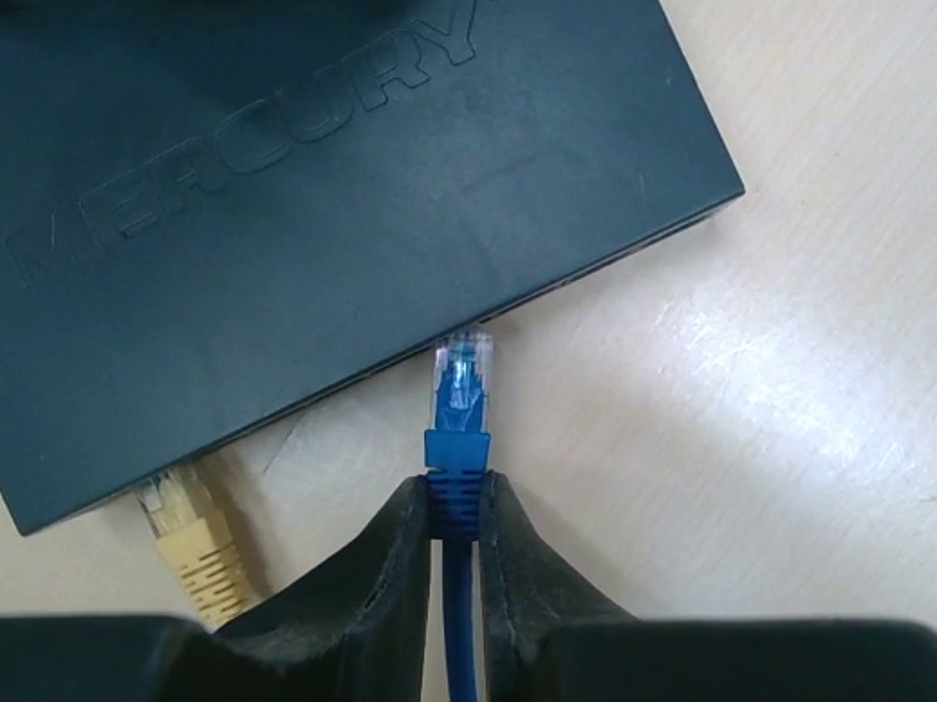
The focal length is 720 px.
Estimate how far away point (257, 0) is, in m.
0.131
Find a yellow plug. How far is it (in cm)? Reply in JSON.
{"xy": [195, 544], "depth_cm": 15.0}
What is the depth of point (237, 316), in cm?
13.7
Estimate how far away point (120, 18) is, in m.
0.134
